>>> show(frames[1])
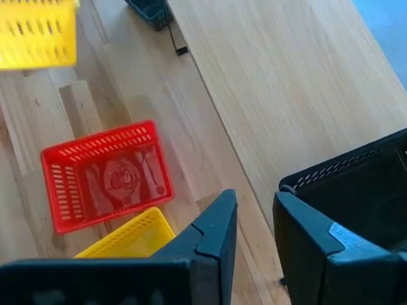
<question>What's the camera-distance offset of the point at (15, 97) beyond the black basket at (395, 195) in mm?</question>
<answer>201 millimeters.</answer>
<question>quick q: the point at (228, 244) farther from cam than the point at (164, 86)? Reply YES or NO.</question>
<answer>NO.</answer>
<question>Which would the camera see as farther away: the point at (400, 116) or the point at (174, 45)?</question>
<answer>The point at (174, 45).</answer>
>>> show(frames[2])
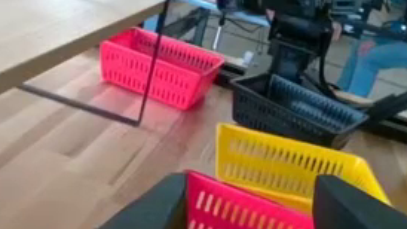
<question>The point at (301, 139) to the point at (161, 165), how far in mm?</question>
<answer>206 millimeters.</answer>
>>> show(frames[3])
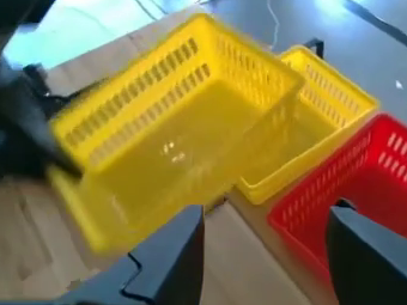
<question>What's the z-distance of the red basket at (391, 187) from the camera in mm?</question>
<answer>361 millimeters.</answer>
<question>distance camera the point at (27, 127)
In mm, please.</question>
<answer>245 millimeters.</answer>
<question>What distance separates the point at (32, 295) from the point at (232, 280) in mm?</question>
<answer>248 millimeters.</answer>
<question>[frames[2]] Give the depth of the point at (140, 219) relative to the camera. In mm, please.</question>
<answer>80 millimeters.</answer>
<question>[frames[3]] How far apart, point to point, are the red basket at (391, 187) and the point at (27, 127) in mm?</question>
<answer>317 millimeters.</answer>
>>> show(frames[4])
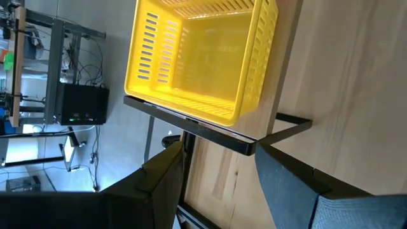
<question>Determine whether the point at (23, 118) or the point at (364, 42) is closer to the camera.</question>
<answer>The point at (364, 42).</answer>
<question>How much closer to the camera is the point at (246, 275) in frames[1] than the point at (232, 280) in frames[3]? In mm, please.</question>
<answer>88 millimeters.</answer>
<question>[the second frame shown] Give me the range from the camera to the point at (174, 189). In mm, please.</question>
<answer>95 millimeters.</answer>
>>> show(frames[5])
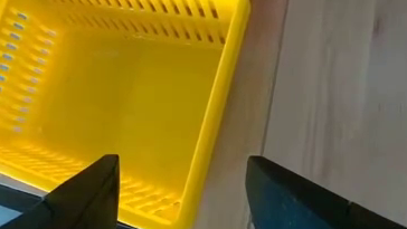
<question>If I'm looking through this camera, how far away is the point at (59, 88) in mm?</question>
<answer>247 millimeters.</answer>
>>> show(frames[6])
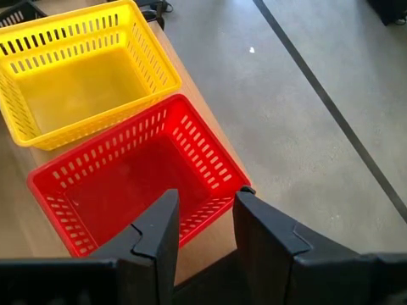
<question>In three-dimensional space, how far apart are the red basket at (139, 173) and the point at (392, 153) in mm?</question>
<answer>1953 millimeters.</answer>
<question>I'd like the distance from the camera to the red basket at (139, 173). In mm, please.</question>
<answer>285 millimeters.</answer>
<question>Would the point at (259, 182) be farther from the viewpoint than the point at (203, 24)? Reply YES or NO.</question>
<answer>NO.</answer>
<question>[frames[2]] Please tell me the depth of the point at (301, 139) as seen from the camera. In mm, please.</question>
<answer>606 millimeters.</answer>
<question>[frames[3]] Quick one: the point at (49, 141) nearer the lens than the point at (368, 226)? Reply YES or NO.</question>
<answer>NO.</answer>
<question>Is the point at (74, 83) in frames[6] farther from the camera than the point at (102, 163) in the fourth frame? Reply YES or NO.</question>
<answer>NO.</answer>
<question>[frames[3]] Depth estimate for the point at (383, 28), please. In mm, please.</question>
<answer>2006 millimeters.</answer>
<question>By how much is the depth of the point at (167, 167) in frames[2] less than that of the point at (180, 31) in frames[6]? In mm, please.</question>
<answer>1112 millimeters.</answer>
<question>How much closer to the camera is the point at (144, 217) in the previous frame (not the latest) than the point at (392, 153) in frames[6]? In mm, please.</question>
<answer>1637 millimeters.</answer>
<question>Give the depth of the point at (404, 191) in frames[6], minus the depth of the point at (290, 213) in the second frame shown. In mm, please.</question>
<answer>1359 millimeters.</answer>
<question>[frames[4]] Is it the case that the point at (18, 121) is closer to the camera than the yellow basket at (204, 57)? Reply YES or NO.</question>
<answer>NO.</answer>
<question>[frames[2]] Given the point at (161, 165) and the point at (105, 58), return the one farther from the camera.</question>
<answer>The point at (105, 58).</answer>
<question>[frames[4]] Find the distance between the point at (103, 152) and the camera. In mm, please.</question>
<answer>2712 millimeters.</answer>
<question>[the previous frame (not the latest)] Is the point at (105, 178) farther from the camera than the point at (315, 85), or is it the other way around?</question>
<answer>The point at (315, 85).</answer>
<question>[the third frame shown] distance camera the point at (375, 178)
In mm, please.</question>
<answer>369 millimeters.</answer>
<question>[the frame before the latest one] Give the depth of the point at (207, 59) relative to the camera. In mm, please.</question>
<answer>229 millimeters.</answer>
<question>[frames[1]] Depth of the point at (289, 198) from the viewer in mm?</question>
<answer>93 millimeters.</answer>
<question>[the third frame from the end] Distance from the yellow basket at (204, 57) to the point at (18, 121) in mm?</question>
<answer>3048 millimeters.</answer>
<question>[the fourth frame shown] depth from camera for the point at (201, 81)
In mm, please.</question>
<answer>236 millimeters.</answer>
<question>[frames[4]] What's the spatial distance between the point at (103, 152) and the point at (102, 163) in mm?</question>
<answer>138 millimeters.</answer>
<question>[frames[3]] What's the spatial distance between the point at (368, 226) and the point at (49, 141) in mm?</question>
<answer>225 millimeters.</answer>
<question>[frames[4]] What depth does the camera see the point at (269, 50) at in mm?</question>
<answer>181 millimeters.</answer>
